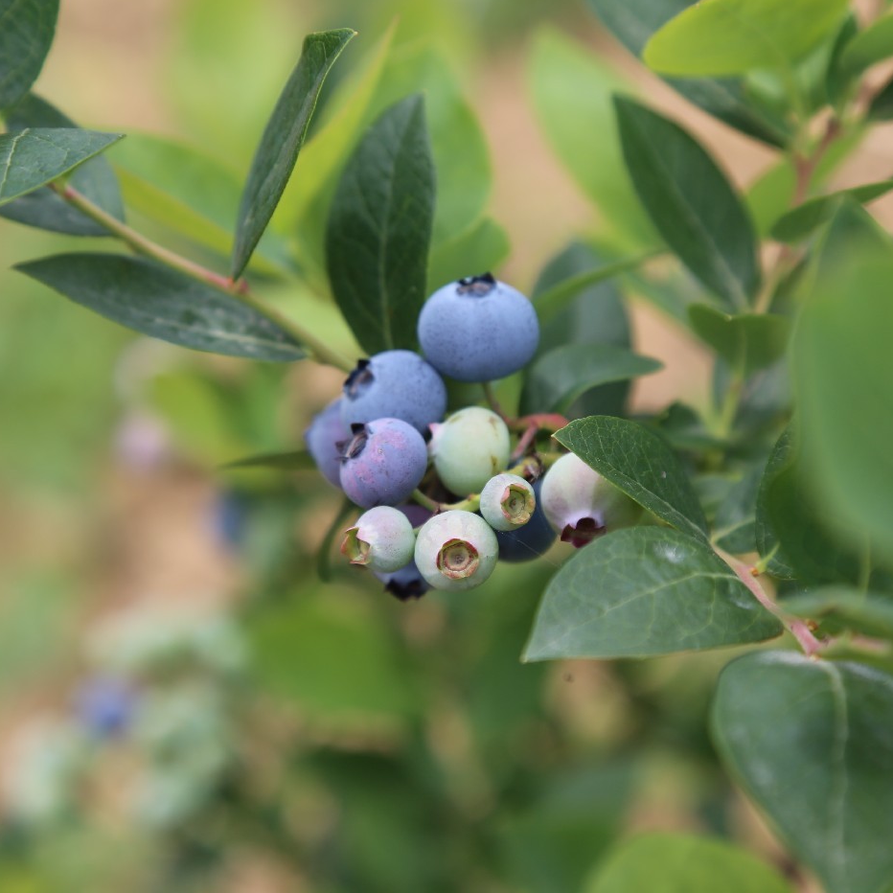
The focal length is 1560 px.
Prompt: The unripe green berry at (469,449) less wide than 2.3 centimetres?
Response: yes

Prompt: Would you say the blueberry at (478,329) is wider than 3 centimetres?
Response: no

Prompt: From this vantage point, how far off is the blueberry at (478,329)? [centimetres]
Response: Estimated at 18.7 centimetres.

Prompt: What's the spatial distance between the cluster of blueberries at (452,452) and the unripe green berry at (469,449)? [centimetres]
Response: I get 0.2 centimetres.

